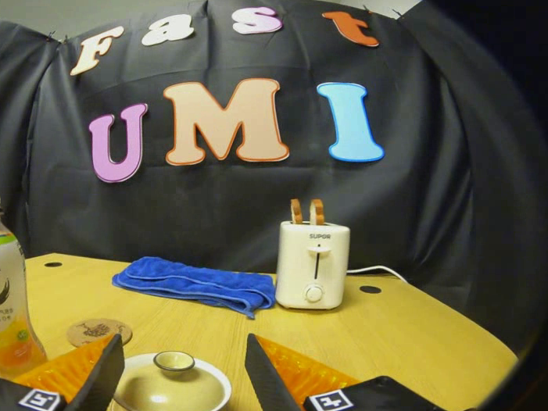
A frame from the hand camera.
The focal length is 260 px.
The additional distance from the camera to the spot at (93,152), beyond the spot at (204,357), is 49 centimeters.
The difference in camera distance, the spot at (369,232) minus the spot at (391,285), is 10 centimeters.
In the comparison between the spot at (73,234) and the spot at (169,390), the closer to the camera is the spot at (169,390).
As the crow flies, the spot at (93,152) to the spot at (369,232) is 96 centimeters.
